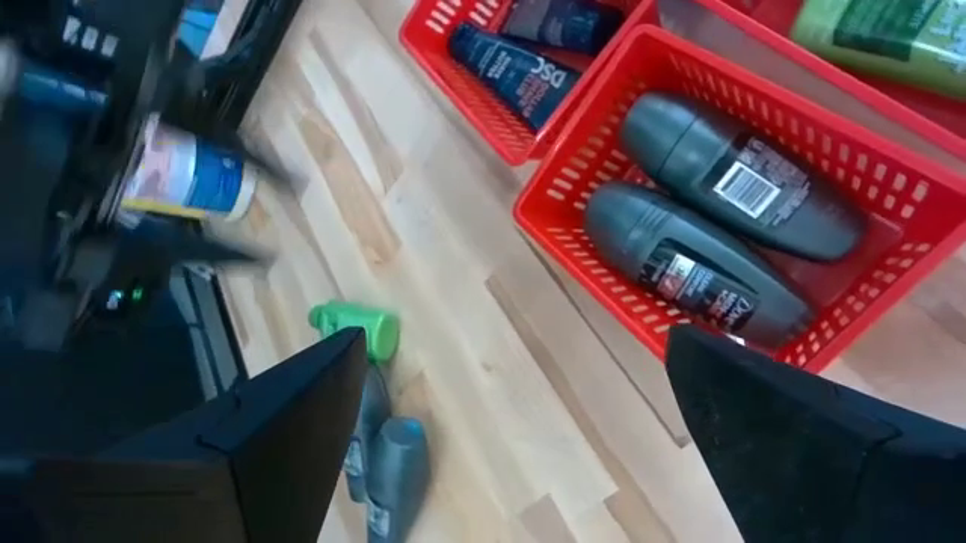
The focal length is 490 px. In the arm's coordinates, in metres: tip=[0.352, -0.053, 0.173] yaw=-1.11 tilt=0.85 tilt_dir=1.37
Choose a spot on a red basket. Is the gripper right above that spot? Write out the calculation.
Red basket: pixel (604, 227)
Going straight down, the gripper lands at: (744, 340)
Error right in the image ≈ -0.049 m
Error up in the image ≈ 0.056 m
Image right, in the arm's axes = (cos(yaw), sin(yaw)) = (cos(-1.11), sin(-1.11)) = (0.445, -0.896)
Image up, in the arm's axes = (-sin(yaw), cos(yaw)) = (0.896, 0.445)
Move = error right · image right + error up · image up = -0.049 · (0.445, -0.896) + 0.056 · (0.896, 0.445) = (0.028, 0.069) m
Goal = tip + move = (0.352, -0.053) + (0.028, 0.069) = (0.380, 0.016) m
Distance to move = √(0.028² + 0.069²) = 0.074 m
Lined up (within 0.02 m)? 0.074 ≥ 0.02, so no
